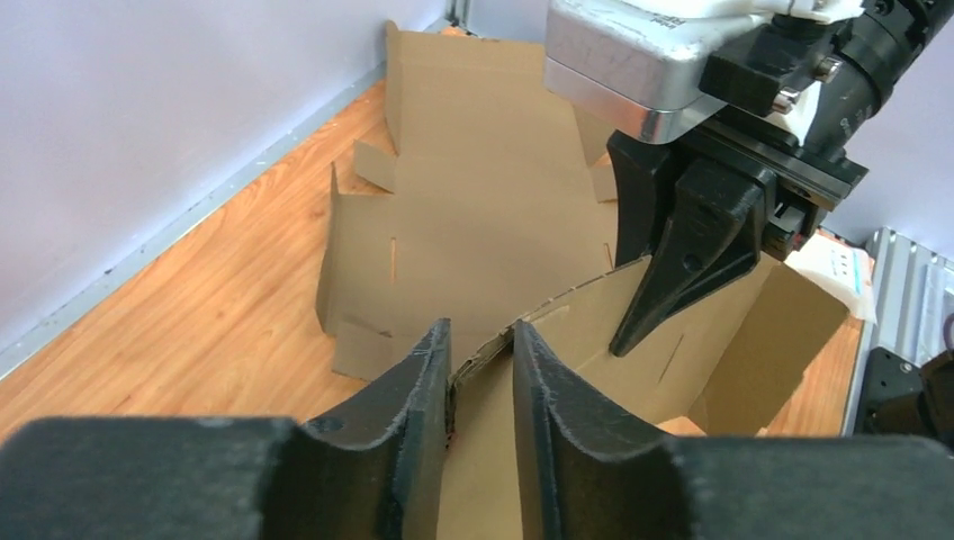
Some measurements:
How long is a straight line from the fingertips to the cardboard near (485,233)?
approx. 43.2 centimeters
